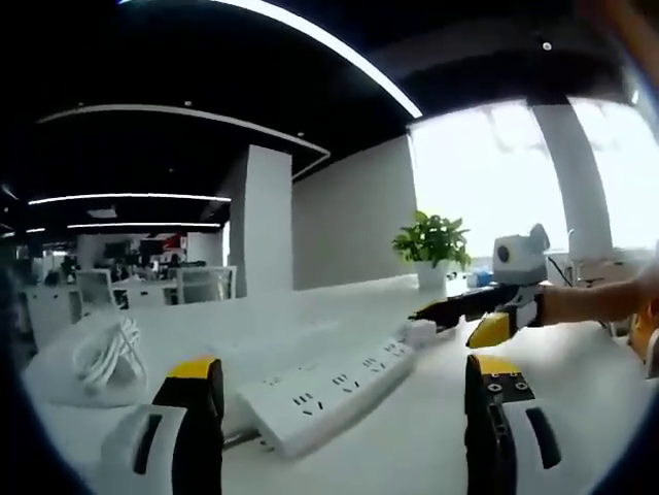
<question>Checking: how far is the potted plant at pixel (x=432, y=248) from my camera right now? Reply in plain English.</question>
<answer>Around 0.87 m.</answer>
<question>the depth at the long white power strip at pixel (x=330, y=392)? Reply in plain English.</question>
<answer>Roughly 0.17 m from the viewpoint.</answer>
<question>What's the depth of the small white block at pixel (x=420, y=332) in this frame? Reply in plain English.</question>
<answer>The camera is 0.31 m from the small white block at pixel (x=420, y=332).</answer>
<question>In the actual world, pixel (x=491, y=224) is how far from the potted plant at pixel (x=432, y=248)? Reply in plain English.</question>
<answer>My estimate is 1.54 m.</answer>
<question>Pixel (x=290, y=248) and pixel (x=405, y=244): which one is nearer to the camera? Reply in plain English.</question>
<answer>Should be pixel (x=405, y=244).</answer>
<question>From the camera's point of view, is pixel (x=477, y=231) more than 3 m away? Answer yes or no.</question>
<answer>No.</answer>
<question>Of pixel (x=297, y=179) and pixel (x=325, y=179), which is a longer way from the camera? Reply in plain English.</question>
<answer>Probably pixel (x=297, y=179).</answer>
<question>Between pixel (x=491, y=224) and pixel (x=216, y=219), which is further from where the shot was taken? Reply in plain English.</question>
<answer>That's pixel (x=216, y=219).</answer>
